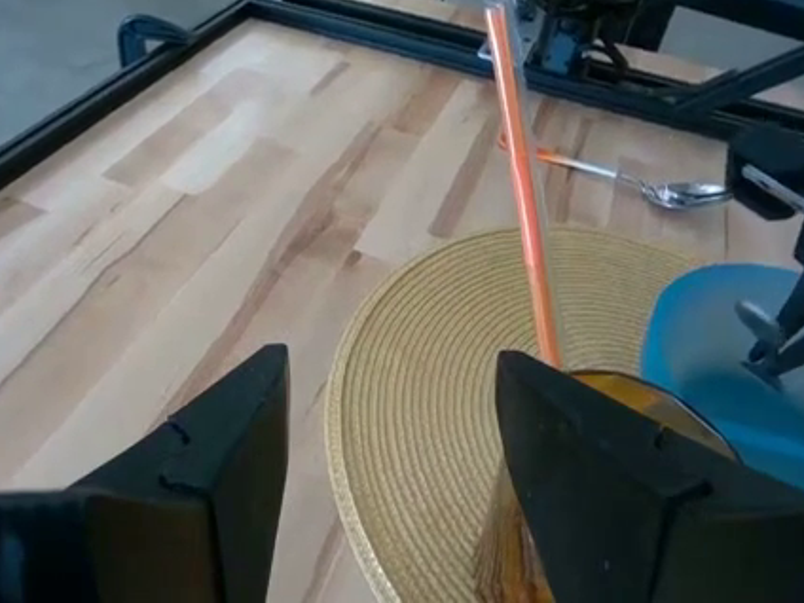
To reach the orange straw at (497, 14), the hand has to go right.
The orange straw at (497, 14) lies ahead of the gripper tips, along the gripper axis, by 5in.
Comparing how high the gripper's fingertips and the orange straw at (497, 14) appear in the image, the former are lower.
